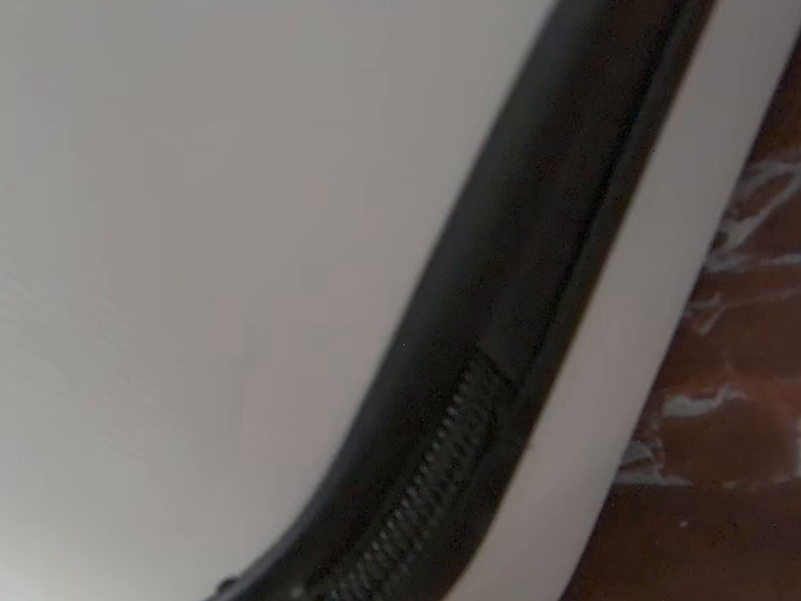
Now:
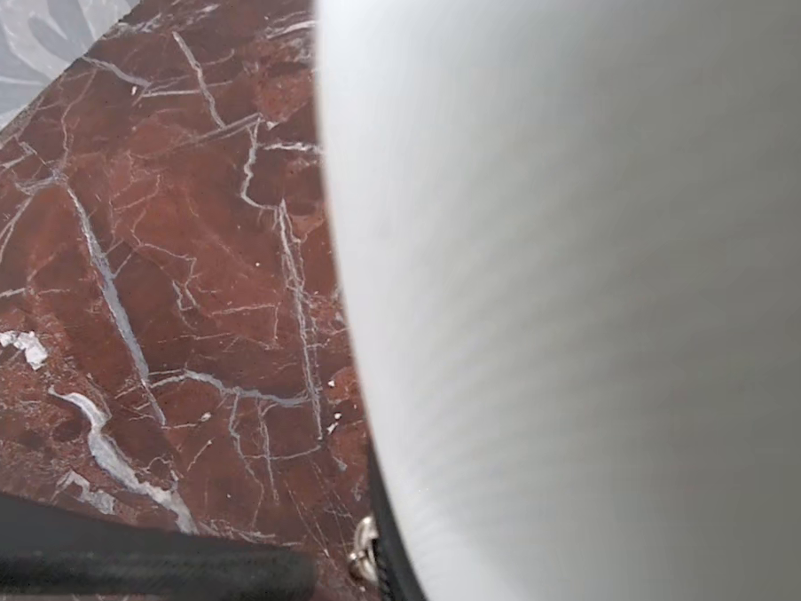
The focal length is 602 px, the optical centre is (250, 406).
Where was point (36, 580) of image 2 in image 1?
moved
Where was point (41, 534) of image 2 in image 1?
moved
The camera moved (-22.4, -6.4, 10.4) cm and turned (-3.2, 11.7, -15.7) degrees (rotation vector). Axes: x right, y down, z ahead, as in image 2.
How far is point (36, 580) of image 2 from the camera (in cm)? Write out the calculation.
In image 1: it moved, so can't triangulate
Estimated depth: about 9.7 cm
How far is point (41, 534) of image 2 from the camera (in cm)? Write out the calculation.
In image 1: it moved, so can't triangulate
Estimated depth: about 9.8 cm
